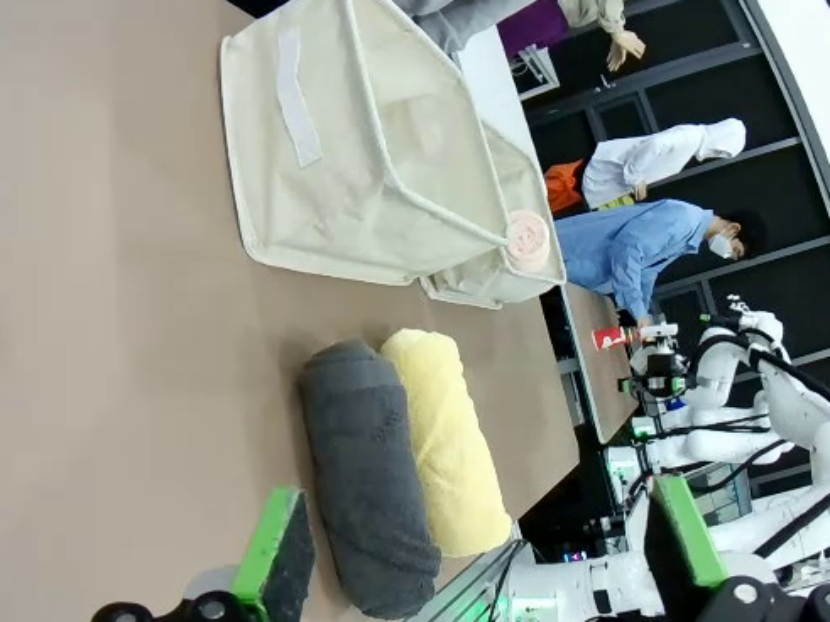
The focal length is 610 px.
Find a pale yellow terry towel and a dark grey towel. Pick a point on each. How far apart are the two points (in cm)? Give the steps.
Pale yellow terry towel: pixel (469, 521), depth ~ 54.8 cm
Dark grey towel: pixel (367, 491), depth ~ 42.5 cm
Difference in the image plane ~ 9.5 cm
Depth difference = 54.8 - 42.5 = 12.3 cm
Distance = sqrt(difference in the image plane**2 + depth difference**2) = sqrt(9.5**2 + 12.3**2) = 15.5 cm
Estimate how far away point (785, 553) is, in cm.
92.6
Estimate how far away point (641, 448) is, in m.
2.161
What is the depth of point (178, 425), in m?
0.344
